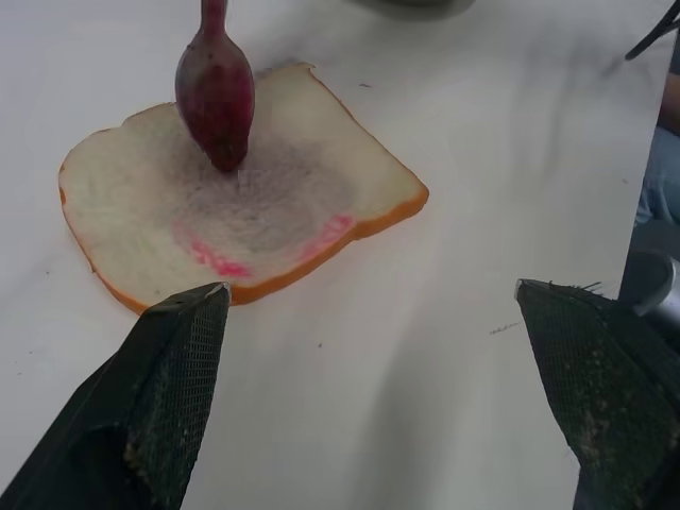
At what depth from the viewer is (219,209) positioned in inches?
6.42

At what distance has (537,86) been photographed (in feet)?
0.872

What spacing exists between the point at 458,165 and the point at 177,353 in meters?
0.180

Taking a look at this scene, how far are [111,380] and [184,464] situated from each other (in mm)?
21

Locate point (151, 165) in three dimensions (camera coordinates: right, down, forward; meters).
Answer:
(-0.076, -0.038, 0.168)

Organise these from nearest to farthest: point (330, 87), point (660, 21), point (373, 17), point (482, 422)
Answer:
1. point (482, 422)
2. point (330, 87)
3. point (373, 17)
4. point (660, 21)

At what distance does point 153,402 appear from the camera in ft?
0.205

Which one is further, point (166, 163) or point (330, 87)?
point (330, 87)

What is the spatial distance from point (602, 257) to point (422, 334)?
0.348 feet

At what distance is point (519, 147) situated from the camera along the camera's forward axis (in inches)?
9.08

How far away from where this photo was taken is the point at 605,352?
0.233ft

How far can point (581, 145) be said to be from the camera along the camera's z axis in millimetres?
243

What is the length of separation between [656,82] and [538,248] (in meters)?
0.209

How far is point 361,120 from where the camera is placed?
0.718ft

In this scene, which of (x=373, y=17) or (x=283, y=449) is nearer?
(x=283, y=449)

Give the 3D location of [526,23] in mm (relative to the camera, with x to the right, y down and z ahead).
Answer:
(137, -173, 304)

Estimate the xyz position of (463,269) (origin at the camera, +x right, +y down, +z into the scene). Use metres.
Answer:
(0.053, 0.005, 0.180)

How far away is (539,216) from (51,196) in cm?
21.6

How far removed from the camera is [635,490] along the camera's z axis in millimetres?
63

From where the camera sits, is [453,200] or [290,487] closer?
[290,487]

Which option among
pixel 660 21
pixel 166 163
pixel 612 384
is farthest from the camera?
pixel 660 21

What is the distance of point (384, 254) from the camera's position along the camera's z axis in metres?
0.177

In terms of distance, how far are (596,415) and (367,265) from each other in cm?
10.9
